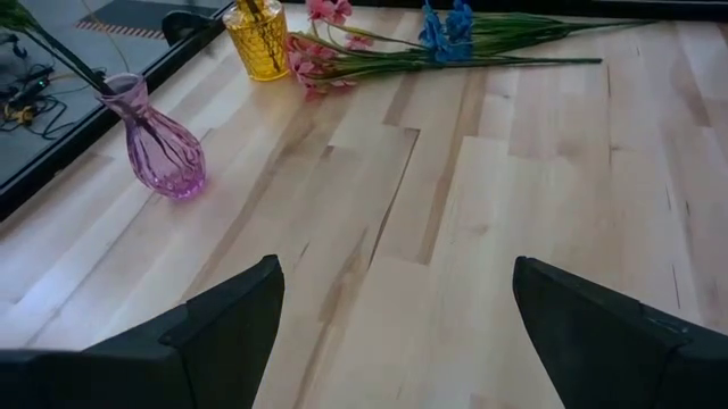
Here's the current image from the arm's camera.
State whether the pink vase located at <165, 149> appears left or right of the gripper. left
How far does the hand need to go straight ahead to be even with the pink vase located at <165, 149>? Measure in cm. 21 cm
